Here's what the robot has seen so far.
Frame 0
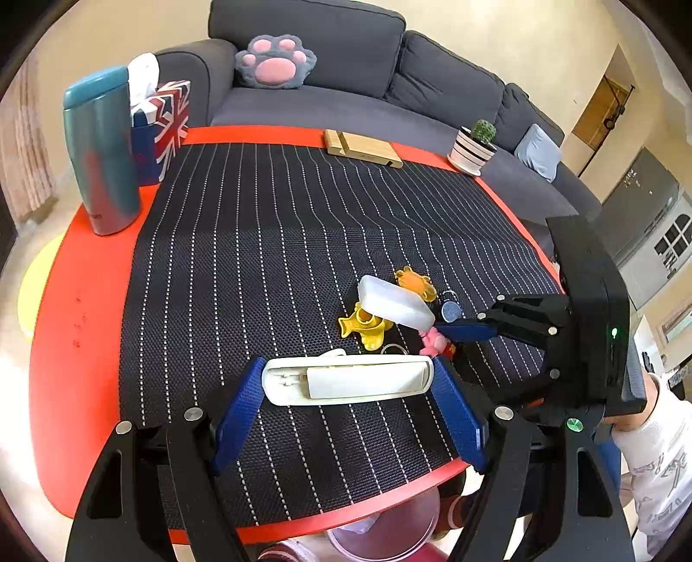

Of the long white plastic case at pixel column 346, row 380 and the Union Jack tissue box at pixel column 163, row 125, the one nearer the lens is the long white plastic case.
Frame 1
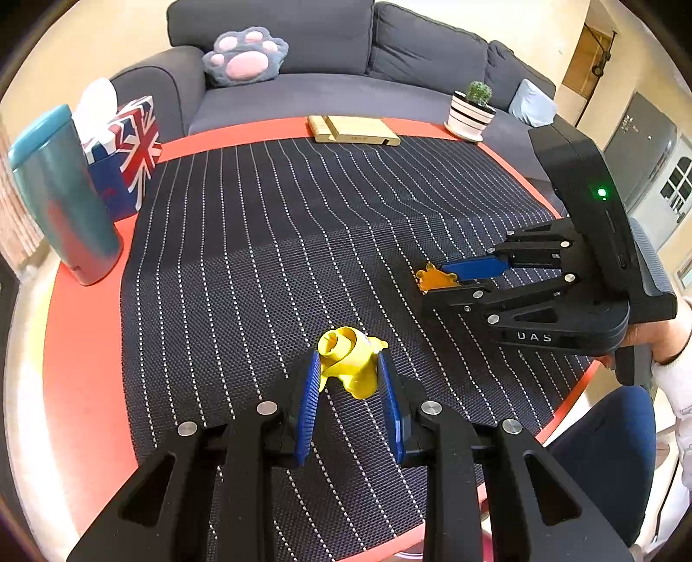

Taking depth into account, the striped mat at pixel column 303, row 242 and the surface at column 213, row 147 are 23.3 cm apart.
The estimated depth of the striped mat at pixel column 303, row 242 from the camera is 20.6 cm.
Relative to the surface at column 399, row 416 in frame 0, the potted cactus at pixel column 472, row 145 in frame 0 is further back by 27.8 cm.
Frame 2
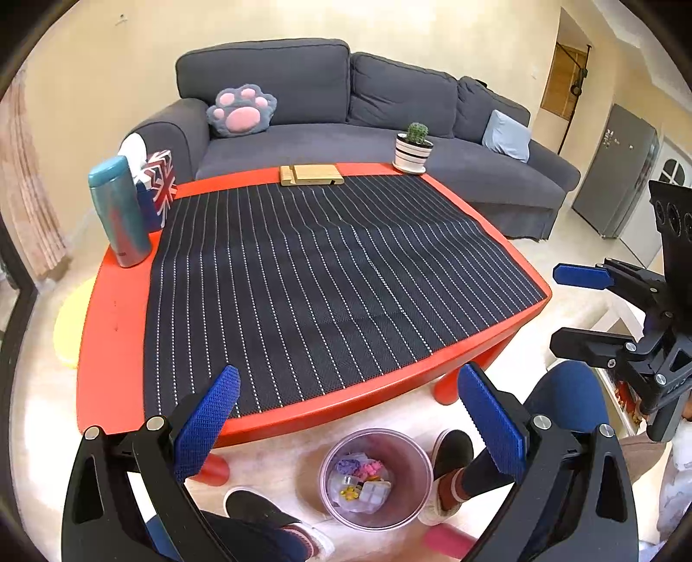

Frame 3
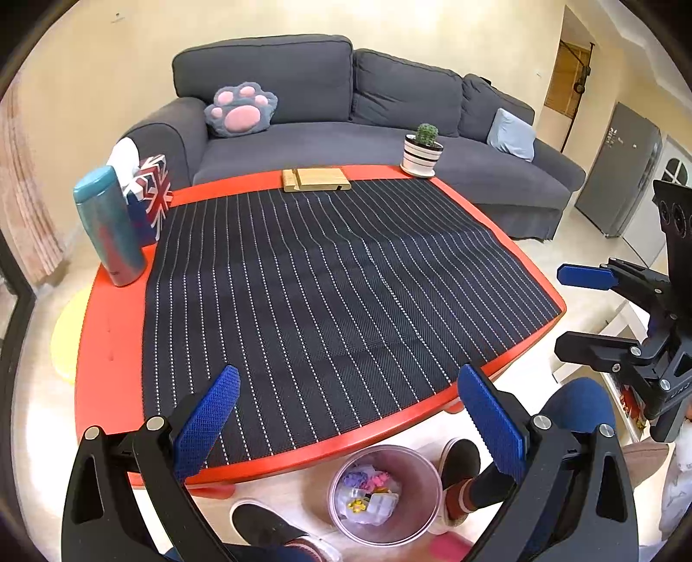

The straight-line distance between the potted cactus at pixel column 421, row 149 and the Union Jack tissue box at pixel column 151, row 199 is 54.3 cm.
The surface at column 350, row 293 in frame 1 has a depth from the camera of 19.6 cm.
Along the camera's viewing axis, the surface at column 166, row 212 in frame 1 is 21.3 cm out.
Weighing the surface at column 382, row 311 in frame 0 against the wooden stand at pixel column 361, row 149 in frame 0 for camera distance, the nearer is the surface at column 382, row 311 in frame 0.
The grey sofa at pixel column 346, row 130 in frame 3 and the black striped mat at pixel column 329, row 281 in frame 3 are 90.1 cm apart.
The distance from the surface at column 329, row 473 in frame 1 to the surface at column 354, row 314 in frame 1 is 10.8 cm.
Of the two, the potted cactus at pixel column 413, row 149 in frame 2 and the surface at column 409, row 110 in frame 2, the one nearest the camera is the potted cactus at pixel column 413, row 149 in frame 2.
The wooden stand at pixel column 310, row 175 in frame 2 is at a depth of 49.6 cm.
